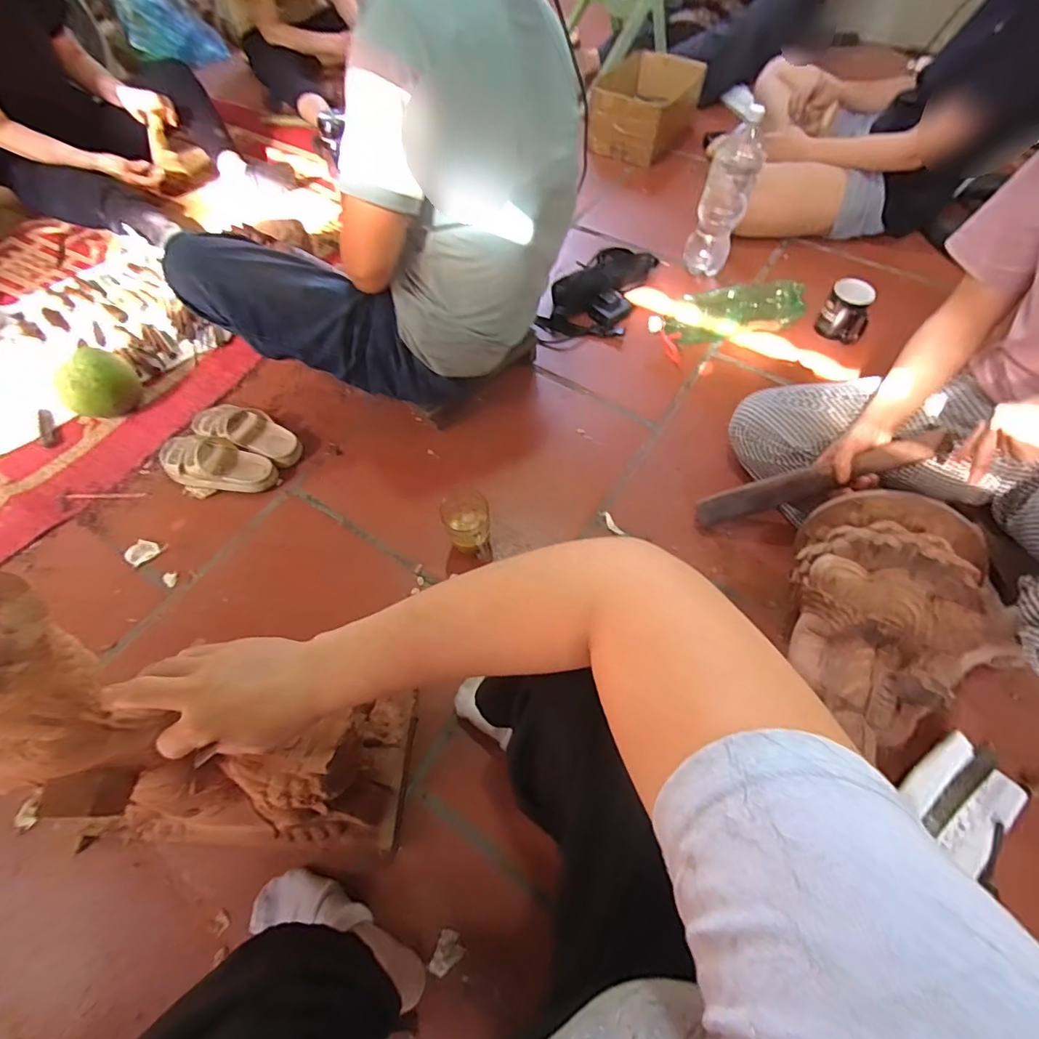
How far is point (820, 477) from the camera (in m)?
0.770
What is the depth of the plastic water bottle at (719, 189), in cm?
110.4
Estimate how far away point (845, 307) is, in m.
1.022
